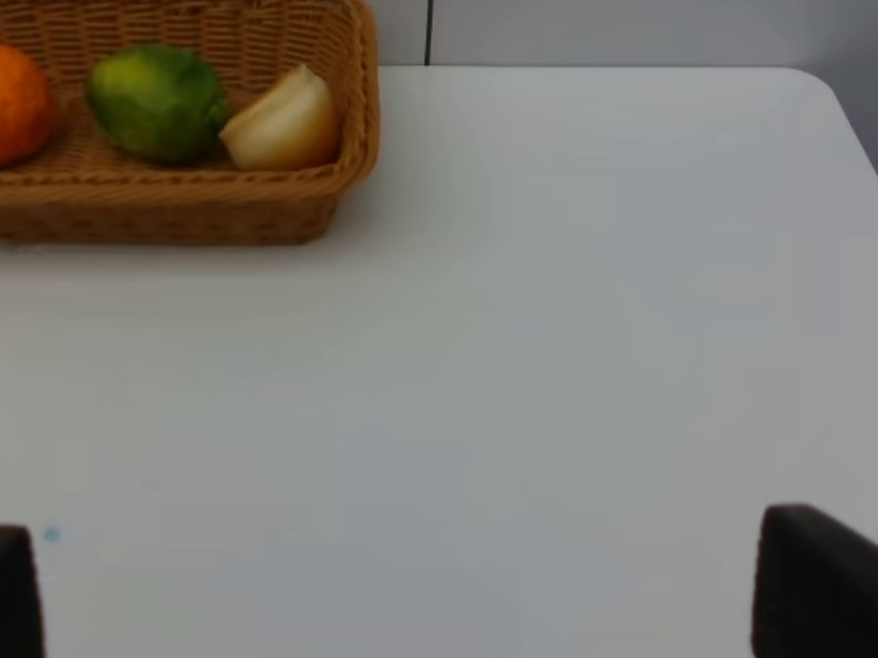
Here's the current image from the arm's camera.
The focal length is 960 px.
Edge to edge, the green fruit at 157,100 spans 0.075 m.
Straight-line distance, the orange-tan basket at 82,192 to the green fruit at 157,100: 0.082 m.
